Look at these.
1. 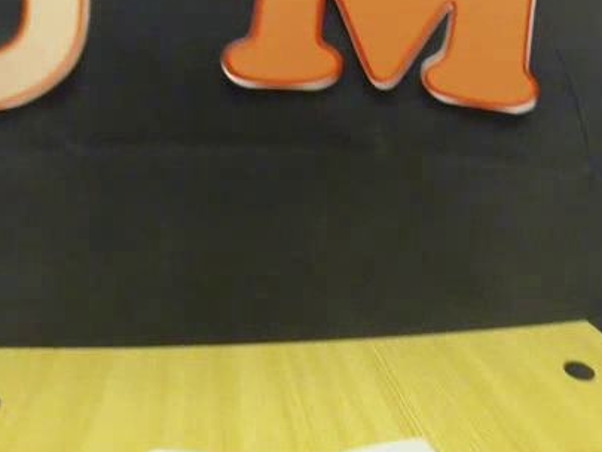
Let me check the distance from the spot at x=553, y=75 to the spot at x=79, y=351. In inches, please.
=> 32.7 inches
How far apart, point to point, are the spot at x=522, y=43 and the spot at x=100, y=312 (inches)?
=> 27.3 inches
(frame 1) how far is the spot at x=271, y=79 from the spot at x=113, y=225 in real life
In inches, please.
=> 10.9 inches
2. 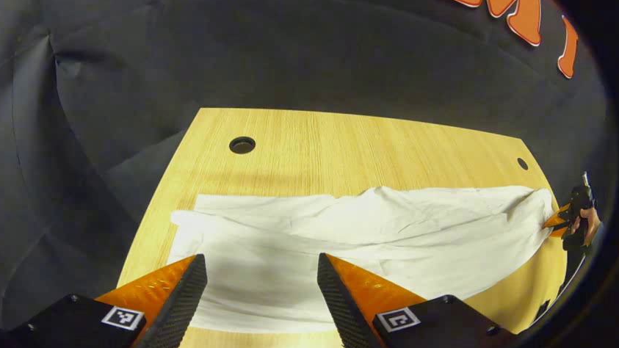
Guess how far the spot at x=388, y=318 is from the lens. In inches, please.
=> 2.8 inches
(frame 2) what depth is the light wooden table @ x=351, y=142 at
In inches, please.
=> 21.1 inches
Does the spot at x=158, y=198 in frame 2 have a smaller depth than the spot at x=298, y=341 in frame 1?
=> Yes
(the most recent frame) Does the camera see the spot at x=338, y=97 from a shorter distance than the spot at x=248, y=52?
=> No
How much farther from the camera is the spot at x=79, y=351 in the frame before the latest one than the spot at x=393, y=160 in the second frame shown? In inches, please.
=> 5.6 inches
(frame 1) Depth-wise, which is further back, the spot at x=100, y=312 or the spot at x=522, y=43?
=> The spot at x=100, y=312
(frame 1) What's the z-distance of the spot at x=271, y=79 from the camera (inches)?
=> 19.8 inches
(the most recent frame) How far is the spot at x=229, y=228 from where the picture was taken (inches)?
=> 13.2 inches
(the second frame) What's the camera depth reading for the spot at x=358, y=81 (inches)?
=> 19.8 inches
